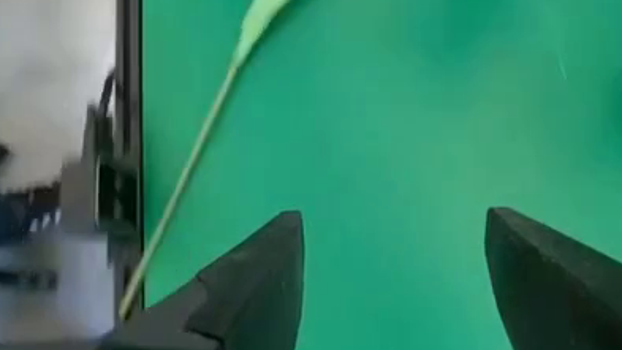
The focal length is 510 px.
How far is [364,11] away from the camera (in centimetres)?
36.5

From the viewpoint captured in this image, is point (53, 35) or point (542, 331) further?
point (53, 35)

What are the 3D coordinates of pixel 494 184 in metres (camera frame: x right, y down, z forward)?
(0.116, 0.006, 0.321)

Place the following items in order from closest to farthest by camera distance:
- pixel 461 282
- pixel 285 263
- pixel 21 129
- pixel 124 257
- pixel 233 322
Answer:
pixel 233 322
pixel 285 263
pixel 461 282
pixel 124 257
pixel 21 129

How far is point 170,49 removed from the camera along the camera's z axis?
1.266 ft

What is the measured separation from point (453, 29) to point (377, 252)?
0.16 metres

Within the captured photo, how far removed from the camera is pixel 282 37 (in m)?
0.37

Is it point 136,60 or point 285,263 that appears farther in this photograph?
point 136,60

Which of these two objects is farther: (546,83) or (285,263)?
(546,83)

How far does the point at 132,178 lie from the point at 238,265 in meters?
0.29

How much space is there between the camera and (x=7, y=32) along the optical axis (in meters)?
1.38

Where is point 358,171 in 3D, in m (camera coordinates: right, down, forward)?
(0.031, -0.002, 0.339)

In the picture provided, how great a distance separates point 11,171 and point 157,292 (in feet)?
3.69

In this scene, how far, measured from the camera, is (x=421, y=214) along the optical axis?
0.33 meters

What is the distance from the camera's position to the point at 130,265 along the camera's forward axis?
0.35 metres

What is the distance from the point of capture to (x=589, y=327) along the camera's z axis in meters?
0.07

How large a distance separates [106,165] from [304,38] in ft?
0.52

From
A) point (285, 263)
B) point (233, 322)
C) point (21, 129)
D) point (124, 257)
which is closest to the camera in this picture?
point (233, 322)

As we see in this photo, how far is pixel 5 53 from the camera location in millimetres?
1364

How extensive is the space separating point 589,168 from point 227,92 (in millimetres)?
246

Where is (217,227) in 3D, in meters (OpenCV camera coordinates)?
(-0.061, 0.034, 0.348)

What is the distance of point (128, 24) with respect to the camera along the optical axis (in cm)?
39.7

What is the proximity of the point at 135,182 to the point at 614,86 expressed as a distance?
323 mm
